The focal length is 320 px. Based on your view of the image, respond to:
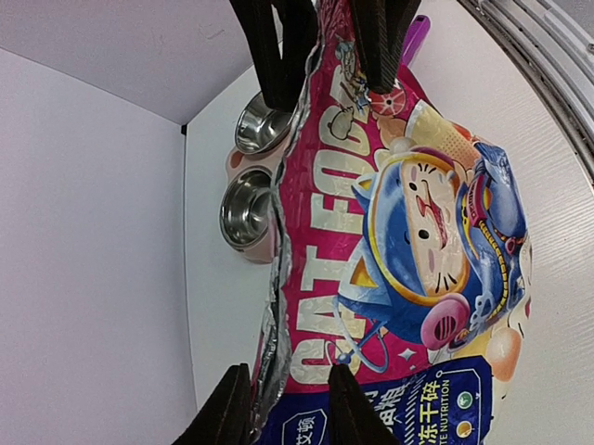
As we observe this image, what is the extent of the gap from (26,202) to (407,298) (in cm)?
64.5

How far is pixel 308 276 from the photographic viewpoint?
127 millimetres

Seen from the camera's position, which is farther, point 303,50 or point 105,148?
point 105,148

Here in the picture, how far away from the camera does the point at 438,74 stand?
0.38 metres

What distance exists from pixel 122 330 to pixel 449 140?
23.74 inches

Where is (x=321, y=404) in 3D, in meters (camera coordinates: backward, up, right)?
(-0.127, -0.086, 0.015)

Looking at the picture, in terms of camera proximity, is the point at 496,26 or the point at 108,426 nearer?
the point at 496,26

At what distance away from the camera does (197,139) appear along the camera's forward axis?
776mm

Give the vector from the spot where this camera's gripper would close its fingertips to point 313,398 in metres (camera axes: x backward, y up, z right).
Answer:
(-0.033, -0.029, 0.011)

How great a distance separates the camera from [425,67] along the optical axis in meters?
0.39

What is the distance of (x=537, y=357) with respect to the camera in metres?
0.23

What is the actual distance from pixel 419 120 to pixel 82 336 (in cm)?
59.5

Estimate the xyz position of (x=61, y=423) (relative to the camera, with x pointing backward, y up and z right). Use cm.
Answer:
(-35.3, -34.4, -37.8)

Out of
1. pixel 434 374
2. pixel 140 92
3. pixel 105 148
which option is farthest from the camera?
pixel 140 92

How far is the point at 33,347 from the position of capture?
0.38 m

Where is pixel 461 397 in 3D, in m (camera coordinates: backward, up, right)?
(-0.158, -0.114, 0.110)

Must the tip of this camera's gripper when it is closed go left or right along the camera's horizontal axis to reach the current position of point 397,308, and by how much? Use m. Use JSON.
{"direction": "right", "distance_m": 0.051}

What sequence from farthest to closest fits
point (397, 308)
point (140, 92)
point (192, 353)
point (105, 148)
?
point (140, 92)
point (105, 148)
point (192, 353)
point (397, 308)

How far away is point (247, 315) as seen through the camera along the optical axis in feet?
1.65

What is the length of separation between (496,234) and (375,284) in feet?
0.36

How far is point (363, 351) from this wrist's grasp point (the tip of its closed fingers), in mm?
52

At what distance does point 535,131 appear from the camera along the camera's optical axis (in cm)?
27.5

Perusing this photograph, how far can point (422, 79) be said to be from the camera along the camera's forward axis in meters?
0.39

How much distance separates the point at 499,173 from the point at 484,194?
18 millimetres

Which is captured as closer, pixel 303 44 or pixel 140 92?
pixel 303 44

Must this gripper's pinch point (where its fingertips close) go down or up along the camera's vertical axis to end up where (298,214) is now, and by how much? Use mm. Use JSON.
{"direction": "up", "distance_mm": 54}

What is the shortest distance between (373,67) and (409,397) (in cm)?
17.5
